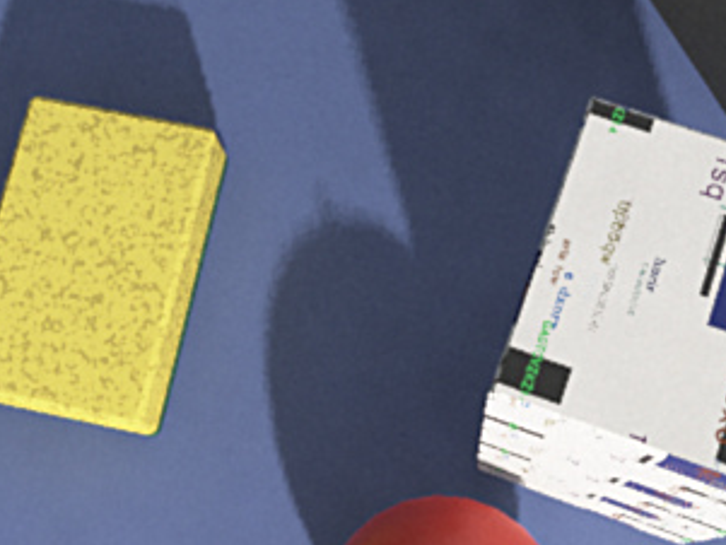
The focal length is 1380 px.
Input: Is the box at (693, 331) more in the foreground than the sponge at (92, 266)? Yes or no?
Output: yes
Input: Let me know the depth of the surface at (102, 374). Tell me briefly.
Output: Estimated at 44.3 cm.
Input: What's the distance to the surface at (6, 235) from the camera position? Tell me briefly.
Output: About 45.5 cm from the camera.
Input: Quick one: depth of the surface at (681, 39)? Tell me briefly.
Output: Somewhere near 48.2 cm.
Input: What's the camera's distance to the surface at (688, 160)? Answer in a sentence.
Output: I'd say 28.6 cm.
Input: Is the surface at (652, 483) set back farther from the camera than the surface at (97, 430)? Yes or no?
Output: no
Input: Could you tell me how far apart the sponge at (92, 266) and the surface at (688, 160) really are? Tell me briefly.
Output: approx 22.7 cm
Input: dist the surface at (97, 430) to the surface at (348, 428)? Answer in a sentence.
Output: They're about 8.5 cm apart.
